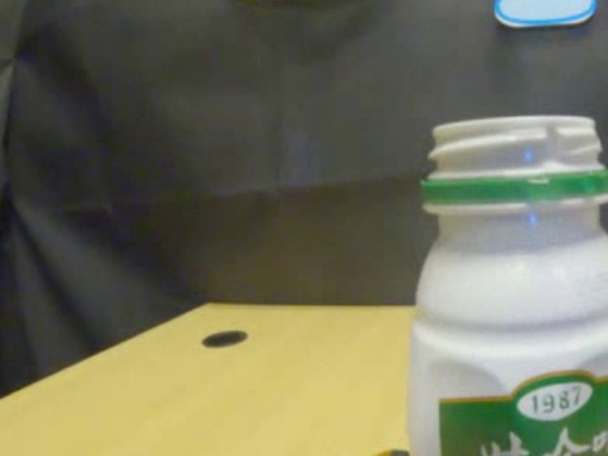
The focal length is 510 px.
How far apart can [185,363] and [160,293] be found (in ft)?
0.842

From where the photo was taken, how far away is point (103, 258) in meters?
0.809

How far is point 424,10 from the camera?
52.6 centimetres

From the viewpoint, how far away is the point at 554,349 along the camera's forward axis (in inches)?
2.95

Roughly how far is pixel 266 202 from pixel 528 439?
0.599m

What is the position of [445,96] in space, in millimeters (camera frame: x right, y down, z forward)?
(153, -171, 531)

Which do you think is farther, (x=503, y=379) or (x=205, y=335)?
(x=205, y=335)

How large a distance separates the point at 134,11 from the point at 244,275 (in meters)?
0.519

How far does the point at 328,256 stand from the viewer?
636 mm

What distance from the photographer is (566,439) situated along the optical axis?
7.3 centimetres

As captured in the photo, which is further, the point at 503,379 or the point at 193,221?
the point at 193,221

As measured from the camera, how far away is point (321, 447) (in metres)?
0.333

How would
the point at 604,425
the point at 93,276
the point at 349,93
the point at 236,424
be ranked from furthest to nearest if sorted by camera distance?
the point at 93,276
the point at 349,93
the point at 236,424
the point at 604,425

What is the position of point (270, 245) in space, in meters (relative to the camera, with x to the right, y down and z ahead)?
(-0.046, 0.027, 0.674)

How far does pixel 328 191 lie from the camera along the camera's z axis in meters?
0.618

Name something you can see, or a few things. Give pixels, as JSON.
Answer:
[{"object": "white uncapped water bottle", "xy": [532, 416]}]

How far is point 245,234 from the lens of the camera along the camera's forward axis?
2.259 feet

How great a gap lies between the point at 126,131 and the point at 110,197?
121mm
